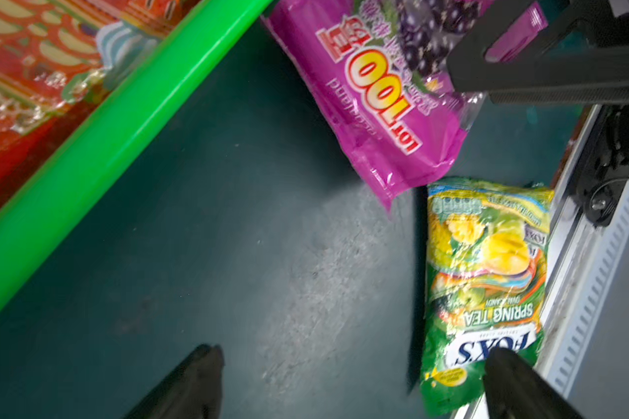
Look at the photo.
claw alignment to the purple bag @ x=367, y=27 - 0.3 in to the right and 3.0 in up
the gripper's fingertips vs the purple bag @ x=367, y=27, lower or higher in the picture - lower
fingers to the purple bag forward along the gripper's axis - 5.4 in
